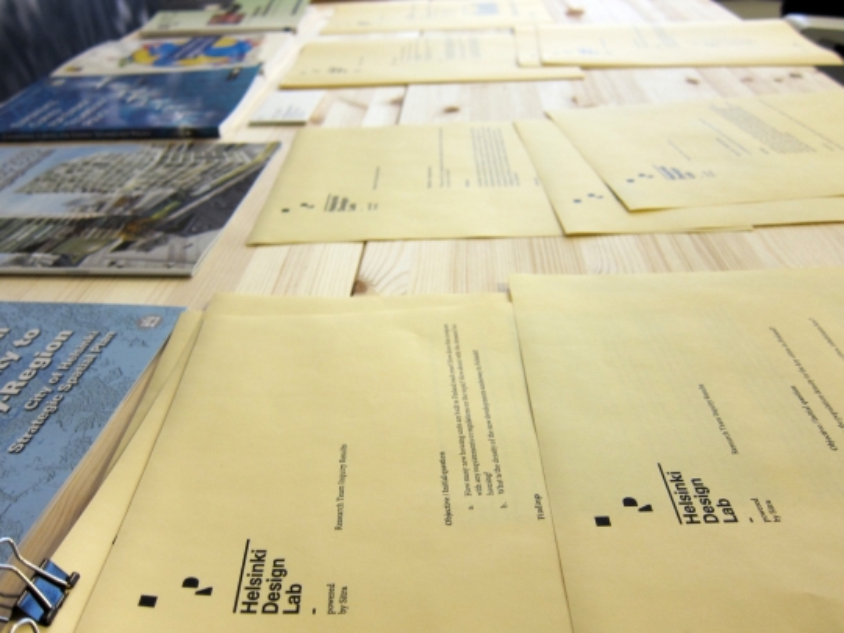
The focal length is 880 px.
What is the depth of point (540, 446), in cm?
63.8
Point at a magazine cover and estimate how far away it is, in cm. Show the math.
Pixel: (172, 55)
Edges: (53, 72), (280, 44)
Size in pixels = √((280 - 53)² + (72 - 44)²) = 229 px
Actual size ≈ 32.0 cm
Depth = focal length · actual size / size in pixels = 880 · 32.0 / 229 = 123.0 cm
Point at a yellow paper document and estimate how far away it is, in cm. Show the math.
Pixel: (405, 186)
Edges: (271, 193), (540, 183)
Size in pixels = √((540 - 271)² + (193 - 183)²) = 269 px
Actual size ≈ 26.9 cm
Depth = focal length · actual size / size in pixels = 880 · 26.9 / 269 = 88.0 cm
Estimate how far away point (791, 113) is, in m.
0.96
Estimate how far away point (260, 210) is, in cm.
87.5
